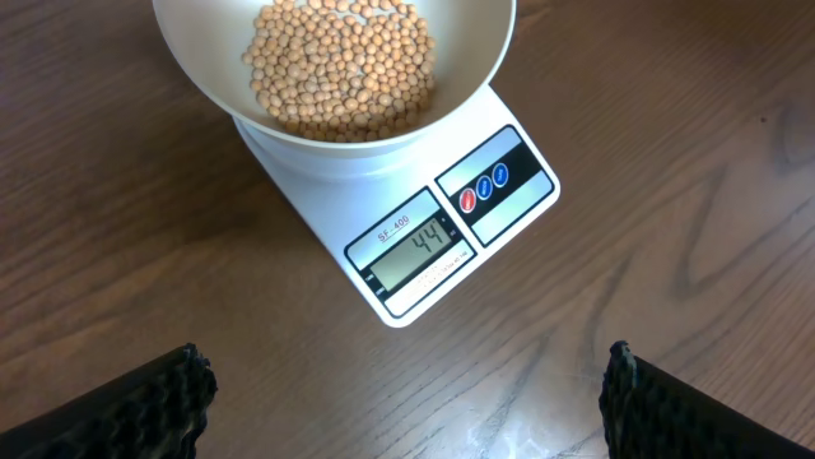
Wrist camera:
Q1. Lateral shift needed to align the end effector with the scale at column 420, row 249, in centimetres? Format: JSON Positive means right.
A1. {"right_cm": 0.6}

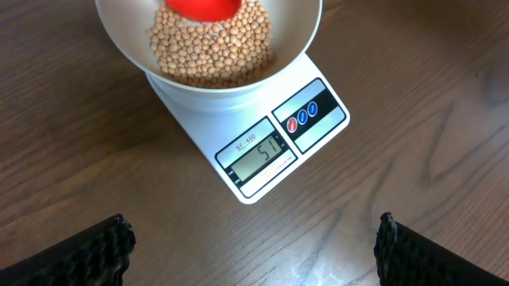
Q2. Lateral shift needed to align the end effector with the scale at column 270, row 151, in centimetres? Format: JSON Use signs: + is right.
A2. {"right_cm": 1.4}

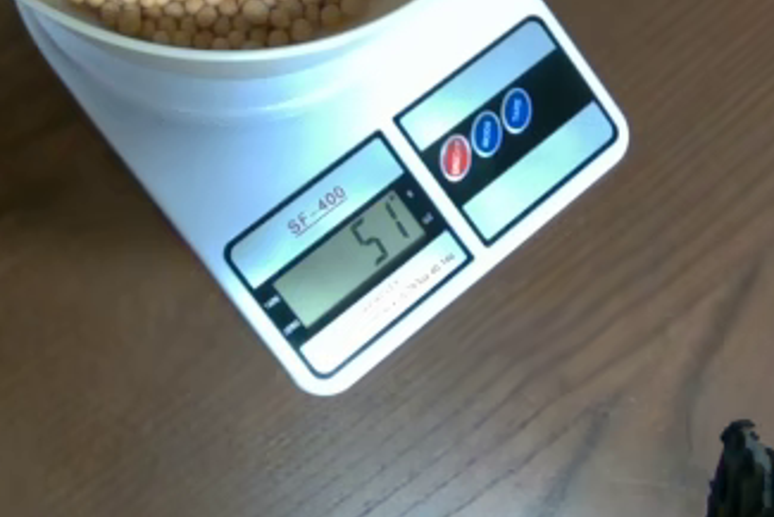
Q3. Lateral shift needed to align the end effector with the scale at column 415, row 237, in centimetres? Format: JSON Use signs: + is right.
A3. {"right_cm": 2.3}

